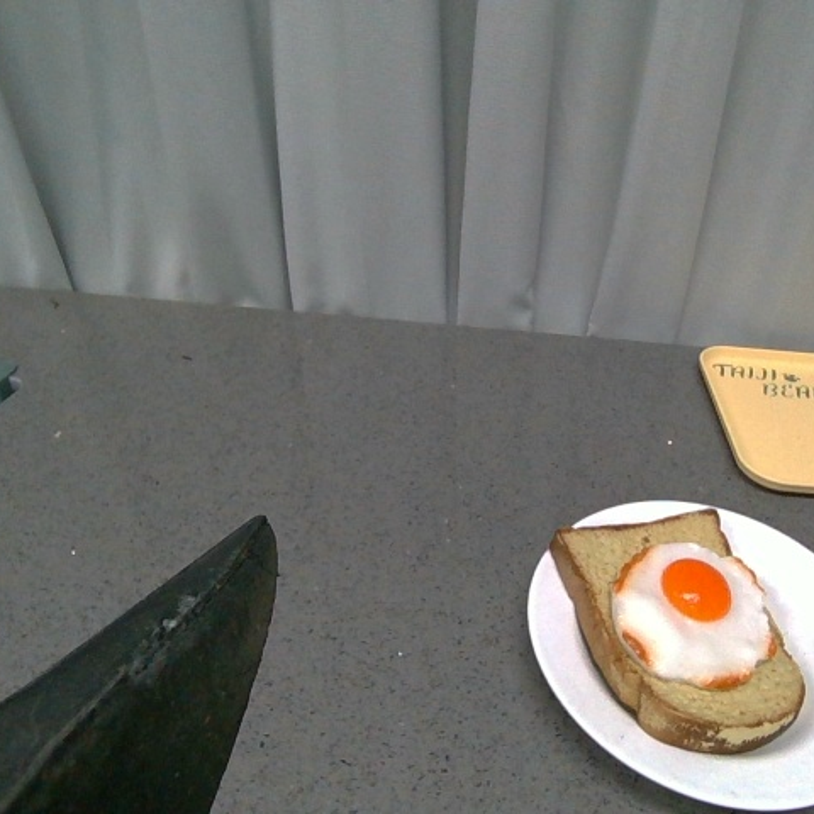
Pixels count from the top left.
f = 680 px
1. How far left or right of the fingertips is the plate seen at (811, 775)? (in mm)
138 right
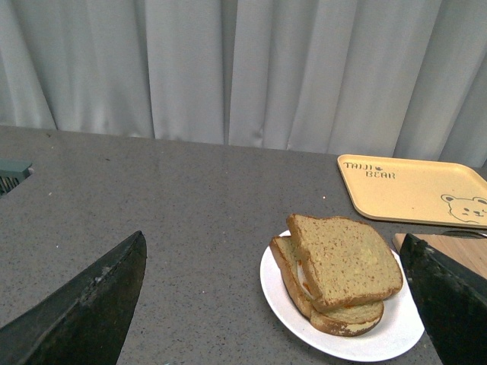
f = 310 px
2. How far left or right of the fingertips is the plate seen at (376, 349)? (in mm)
128 right
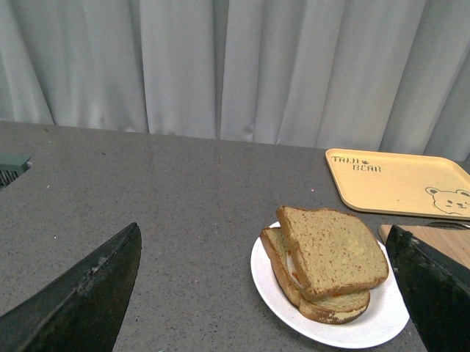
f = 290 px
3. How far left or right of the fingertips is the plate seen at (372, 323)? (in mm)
147 right
